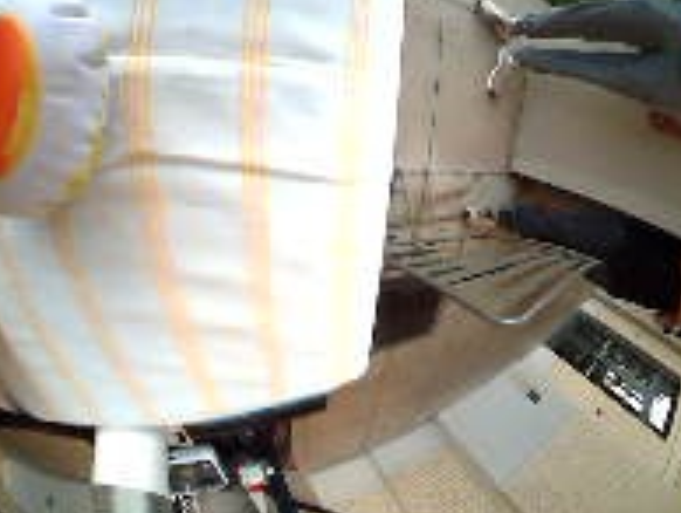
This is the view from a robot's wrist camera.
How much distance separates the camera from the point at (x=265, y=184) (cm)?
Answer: 15.3
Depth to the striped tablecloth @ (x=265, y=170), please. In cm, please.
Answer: 14.9
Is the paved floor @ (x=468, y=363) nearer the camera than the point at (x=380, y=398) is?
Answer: No
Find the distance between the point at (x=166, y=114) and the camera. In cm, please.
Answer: 11.2
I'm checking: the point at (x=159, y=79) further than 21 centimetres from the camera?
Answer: No
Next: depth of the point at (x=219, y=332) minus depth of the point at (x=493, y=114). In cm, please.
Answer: -90.3
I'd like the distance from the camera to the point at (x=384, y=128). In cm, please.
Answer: 16.5
